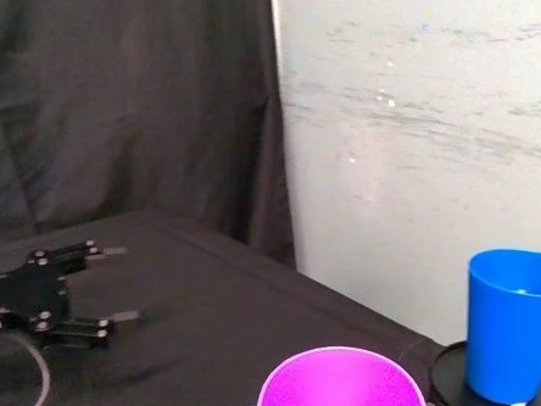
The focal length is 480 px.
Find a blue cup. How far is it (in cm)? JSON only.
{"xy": [516, 350], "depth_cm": 27.1}
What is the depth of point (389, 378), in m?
0.16
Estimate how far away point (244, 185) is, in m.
1.00
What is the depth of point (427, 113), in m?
0.74
